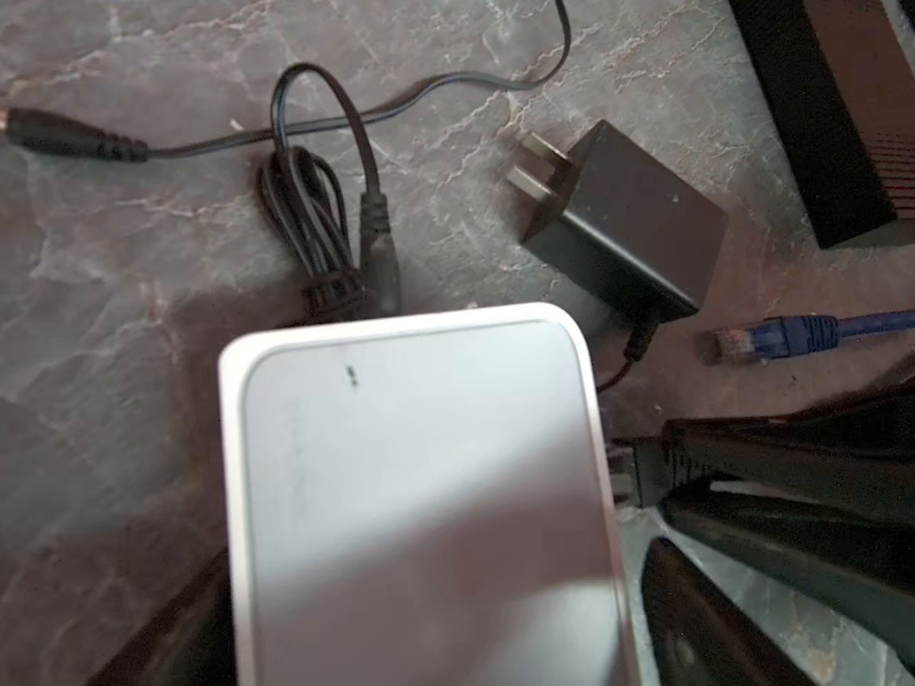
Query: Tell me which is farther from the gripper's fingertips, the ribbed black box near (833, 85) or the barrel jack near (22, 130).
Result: ribbed black box
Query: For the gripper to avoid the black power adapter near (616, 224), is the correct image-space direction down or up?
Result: down
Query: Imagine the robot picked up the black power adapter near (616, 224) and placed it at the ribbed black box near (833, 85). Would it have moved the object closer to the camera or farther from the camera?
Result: farther
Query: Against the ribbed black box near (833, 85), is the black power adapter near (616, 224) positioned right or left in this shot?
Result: left
